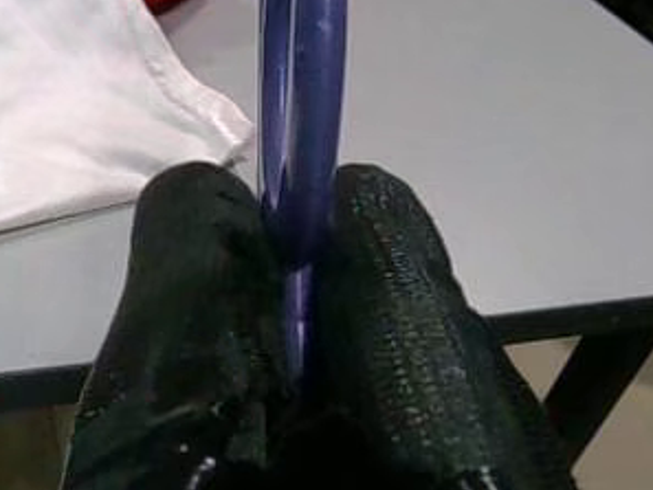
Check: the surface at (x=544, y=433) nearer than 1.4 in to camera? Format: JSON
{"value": false}
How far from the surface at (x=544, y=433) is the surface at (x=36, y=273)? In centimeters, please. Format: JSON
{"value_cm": 21.6}
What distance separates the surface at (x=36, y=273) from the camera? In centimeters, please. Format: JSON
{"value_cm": 25.9}
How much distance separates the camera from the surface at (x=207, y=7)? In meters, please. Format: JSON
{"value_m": 0.425}
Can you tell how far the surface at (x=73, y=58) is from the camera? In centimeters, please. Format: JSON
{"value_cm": 32.3}
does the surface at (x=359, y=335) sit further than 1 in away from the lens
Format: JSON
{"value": true}
